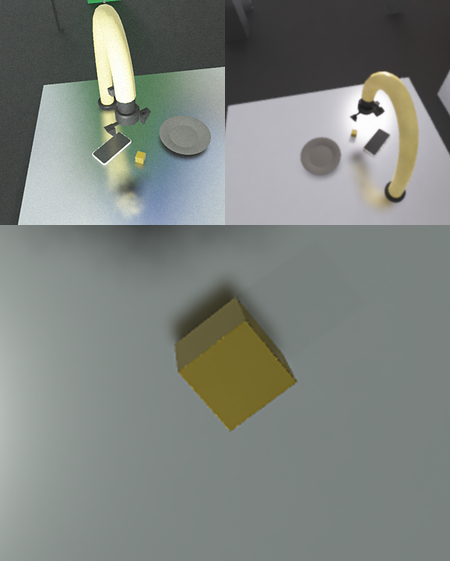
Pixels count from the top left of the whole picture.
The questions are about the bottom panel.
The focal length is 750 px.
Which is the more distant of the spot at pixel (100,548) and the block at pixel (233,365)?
The spot at pixel (100,548).

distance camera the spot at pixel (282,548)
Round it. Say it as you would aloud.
Thirty-three centimetres.

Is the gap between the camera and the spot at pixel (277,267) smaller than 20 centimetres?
No.

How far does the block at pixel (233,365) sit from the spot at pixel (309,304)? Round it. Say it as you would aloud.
Five centimetres.

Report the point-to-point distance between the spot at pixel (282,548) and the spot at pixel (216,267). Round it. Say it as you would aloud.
Thirteen centimetres.

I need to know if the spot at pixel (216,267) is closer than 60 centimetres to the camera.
Yes.

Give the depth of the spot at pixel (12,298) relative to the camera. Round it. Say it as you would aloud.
Twenty-seven centimetres.

